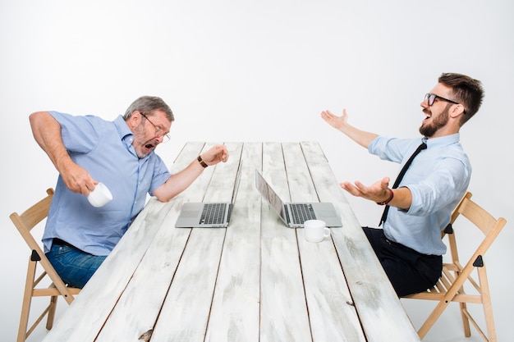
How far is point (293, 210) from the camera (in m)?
2.271
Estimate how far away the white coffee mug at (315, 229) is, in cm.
201.0
